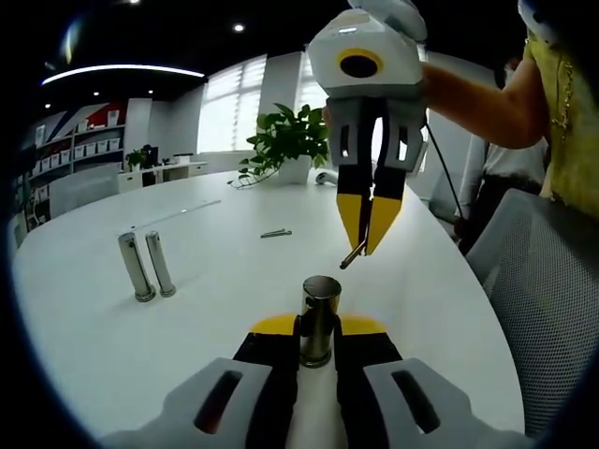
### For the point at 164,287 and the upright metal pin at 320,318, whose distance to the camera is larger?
point at 164,287

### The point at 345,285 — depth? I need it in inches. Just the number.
8.0

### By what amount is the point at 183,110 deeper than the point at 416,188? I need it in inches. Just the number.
51.4

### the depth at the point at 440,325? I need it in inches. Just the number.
5.6

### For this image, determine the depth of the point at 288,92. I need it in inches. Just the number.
92.4

